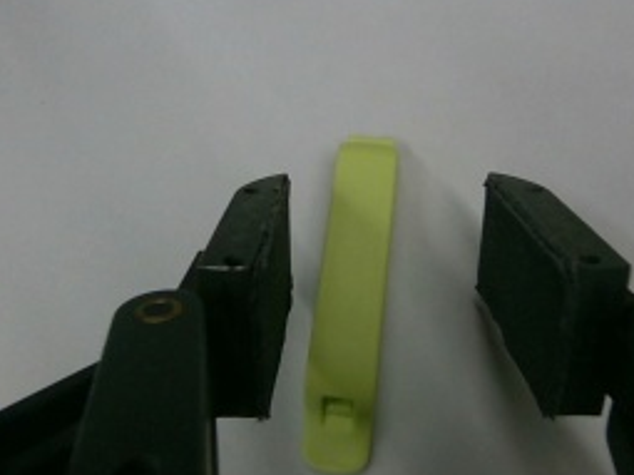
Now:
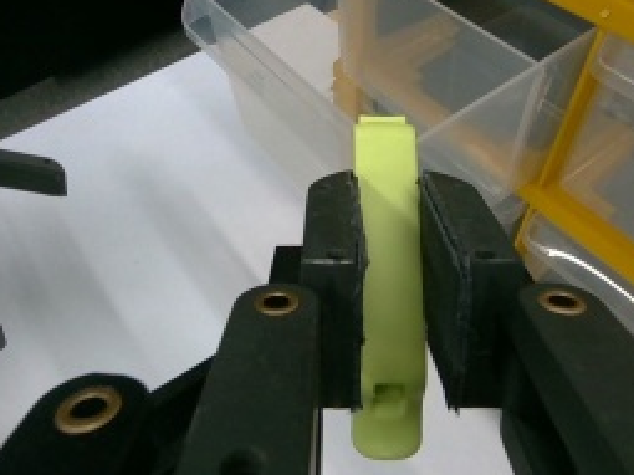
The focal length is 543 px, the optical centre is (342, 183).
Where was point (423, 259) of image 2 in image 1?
on the gripper
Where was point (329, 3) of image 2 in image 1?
out of view
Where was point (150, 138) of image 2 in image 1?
out of view
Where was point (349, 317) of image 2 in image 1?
on the gripper
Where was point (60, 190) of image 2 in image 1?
out of view
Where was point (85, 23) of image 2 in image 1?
out of view
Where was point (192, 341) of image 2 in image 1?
out of view
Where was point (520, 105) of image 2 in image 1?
out of view
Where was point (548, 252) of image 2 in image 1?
out of view
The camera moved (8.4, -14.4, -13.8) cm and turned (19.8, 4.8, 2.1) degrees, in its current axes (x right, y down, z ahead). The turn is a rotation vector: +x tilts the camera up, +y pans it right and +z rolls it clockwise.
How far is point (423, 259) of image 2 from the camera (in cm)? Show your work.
Match in image 1: it moves with the camera, so can't triangulate
Estimated depth ≈ 8.8 cm
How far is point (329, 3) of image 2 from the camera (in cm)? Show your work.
Match in image 1: out of view, so can't triangulate
Estimated depth ≈ 26.1 cm
